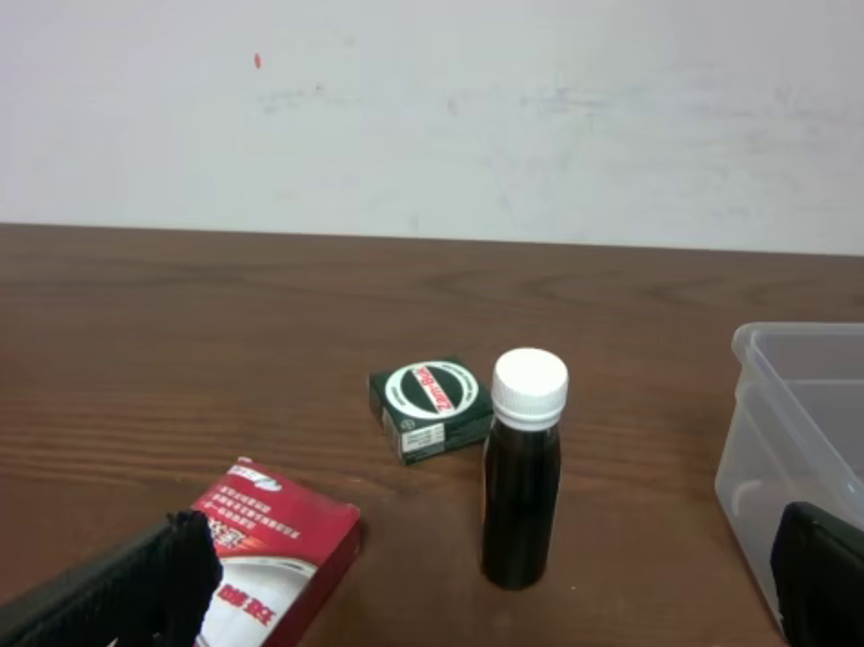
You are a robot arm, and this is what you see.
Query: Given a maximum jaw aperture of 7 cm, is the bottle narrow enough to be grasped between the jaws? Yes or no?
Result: Yes
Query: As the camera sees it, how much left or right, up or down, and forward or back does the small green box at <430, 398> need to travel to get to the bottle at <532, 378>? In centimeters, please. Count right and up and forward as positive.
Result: 5.0, 2.2, -12.1
